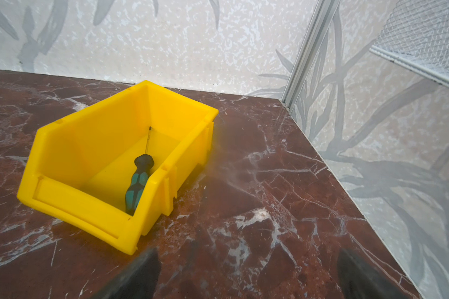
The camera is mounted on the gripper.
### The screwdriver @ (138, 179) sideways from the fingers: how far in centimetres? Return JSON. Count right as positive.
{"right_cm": -13.4}

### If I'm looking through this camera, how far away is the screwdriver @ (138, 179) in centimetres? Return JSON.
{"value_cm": 21.9}

